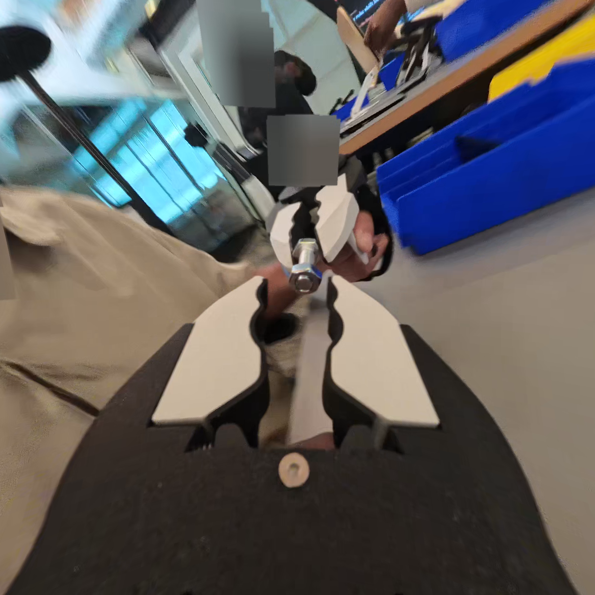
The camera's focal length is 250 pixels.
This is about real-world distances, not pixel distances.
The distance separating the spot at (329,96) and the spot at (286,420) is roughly 5126mm.
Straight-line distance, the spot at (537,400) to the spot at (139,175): 5254mm.
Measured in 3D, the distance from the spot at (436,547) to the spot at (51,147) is 4463mm.
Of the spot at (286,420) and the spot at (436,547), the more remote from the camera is the spot at (286,420).
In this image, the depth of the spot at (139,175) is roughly 4120mm.
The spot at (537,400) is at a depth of 181mm.
